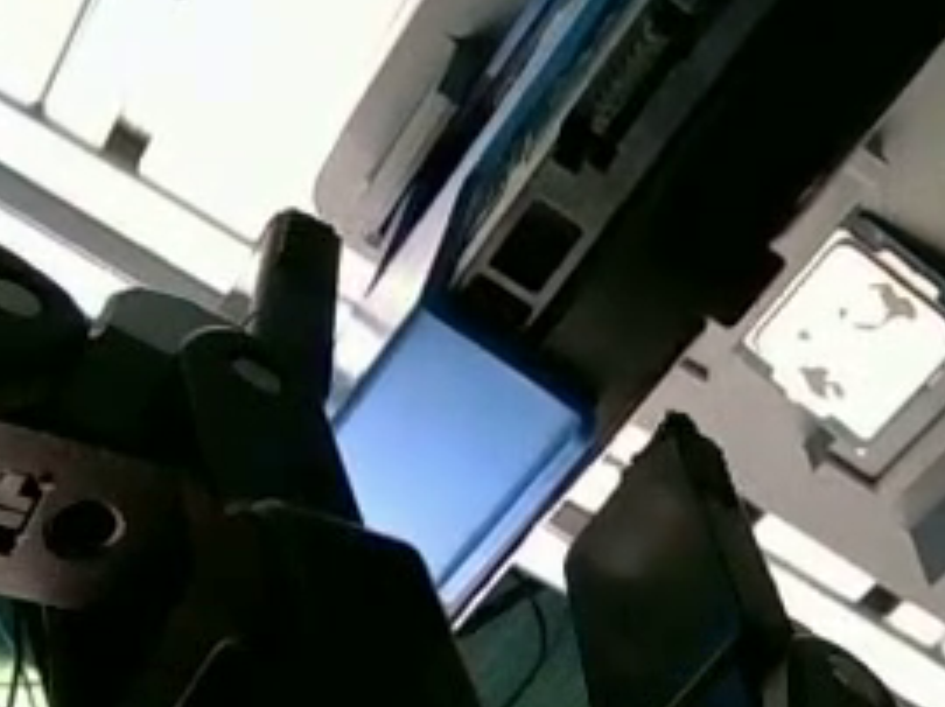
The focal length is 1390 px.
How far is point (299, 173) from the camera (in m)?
0.291
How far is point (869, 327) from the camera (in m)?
0.272
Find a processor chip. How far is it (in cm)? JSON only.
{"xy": [859, 337], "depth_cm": 27.4}
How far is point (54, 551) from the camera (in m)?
0.107
